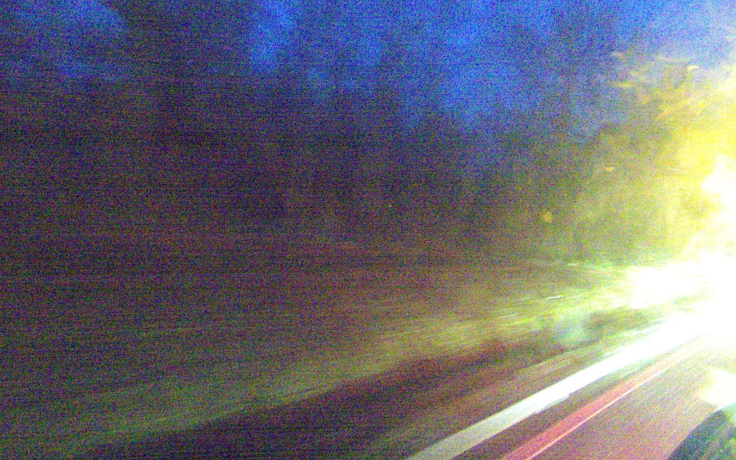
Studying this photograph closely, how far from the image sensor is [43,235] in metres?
4.75

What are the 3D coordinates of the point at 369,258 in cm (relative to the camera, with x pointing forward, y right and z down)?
(746, 3, 48)

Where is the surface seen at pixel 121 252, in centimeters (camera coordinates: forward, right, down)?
(490, -288, 25)

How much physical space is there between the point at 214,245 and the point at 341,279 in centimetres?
202

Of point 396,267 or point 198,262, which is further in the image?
point 396,267

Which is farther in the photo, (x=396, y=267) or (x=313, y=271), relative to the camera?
(x=396, y=267)

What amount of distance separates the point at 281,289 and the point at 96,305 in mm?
1836

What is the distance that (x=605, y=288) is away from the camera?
8.87 metres

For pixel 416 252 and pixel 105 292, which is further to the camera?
pixel 416 252

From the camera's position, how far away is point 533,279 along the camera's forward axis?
27.3 ft

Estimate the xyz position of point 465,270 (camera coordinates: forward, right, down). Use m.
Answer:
(7.70, 1.76, 0.69)

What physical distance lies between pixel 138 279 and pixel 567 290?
23.6 ft

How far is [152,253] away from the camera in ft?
16.9

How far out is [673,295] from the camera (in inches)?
398

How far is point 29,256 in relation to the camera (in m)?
4.19

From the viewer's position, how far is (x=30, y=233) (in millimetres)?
4714

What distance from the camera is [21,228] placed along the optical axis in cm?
481

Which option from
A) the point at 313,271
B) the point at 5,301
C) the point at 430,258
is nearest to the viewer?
the point at 5,301

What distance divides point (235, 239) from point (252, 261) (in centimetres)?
203

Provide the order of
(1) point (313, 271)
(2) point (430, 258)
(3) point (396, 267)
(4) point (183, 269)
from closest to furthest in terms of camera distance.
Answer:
(4) point (183, 269)
(1) point (313, 271)
(3) point (396, 267)
(2) point (430, 258)

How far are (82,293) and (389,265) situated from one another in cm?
432

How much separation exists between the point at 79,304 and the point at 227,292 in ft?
4.35

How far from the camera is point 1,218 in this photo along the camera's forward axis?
479 cm
